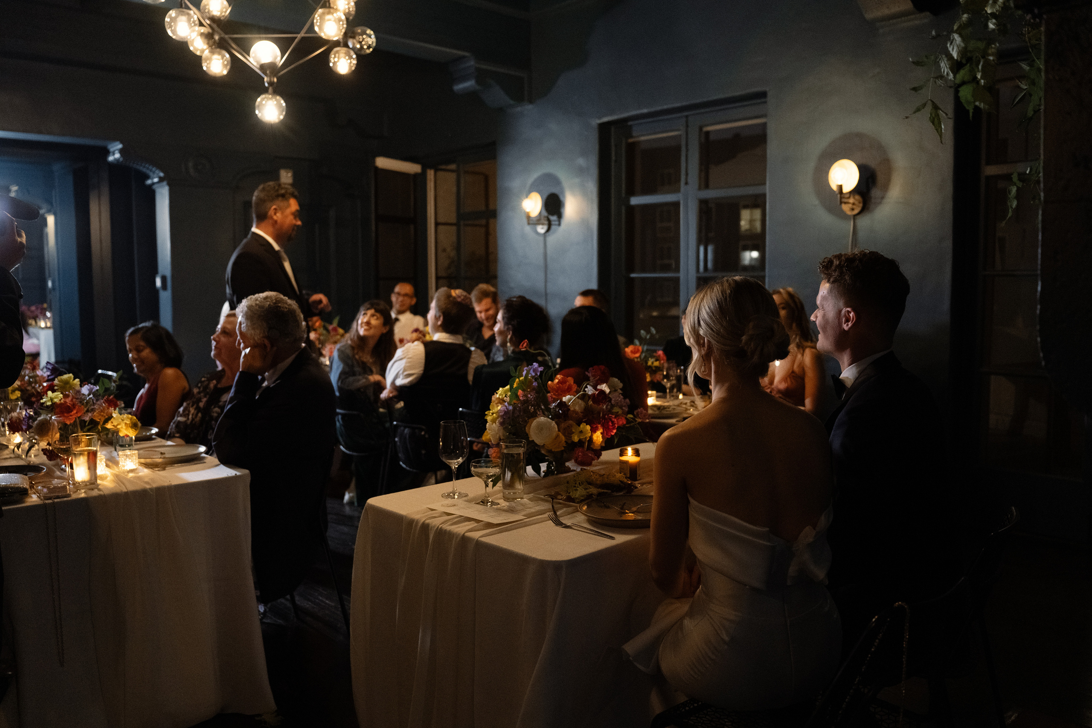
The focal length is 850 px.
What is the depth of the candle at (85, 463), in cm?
242.0
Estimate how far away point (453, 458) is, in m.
2.313
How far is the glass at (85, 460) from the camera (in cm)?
242.0
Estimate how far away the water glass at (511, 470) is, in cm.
228.1
